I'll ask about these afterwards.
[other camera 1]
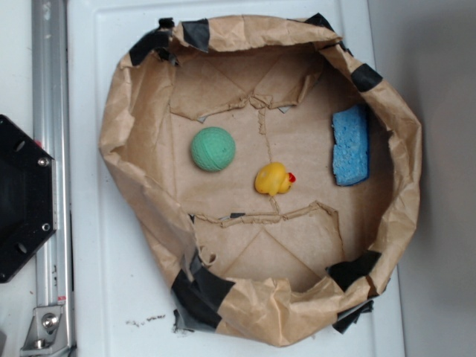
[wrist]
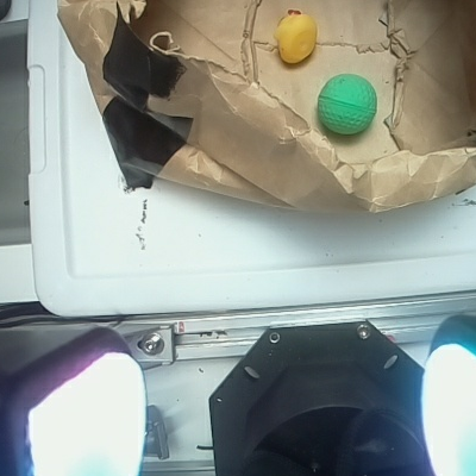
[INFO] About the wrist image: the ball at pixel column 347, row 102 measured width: 39 mm
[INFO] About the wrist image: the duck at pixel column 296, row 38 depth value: 275 mm
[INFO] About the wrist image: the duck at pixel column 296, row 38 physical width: 31 mm
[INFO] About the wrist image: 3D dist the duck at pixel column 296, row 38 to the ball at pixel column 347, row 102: 61 mm
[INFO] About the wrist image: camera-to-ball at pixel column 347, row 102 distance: 262 mm
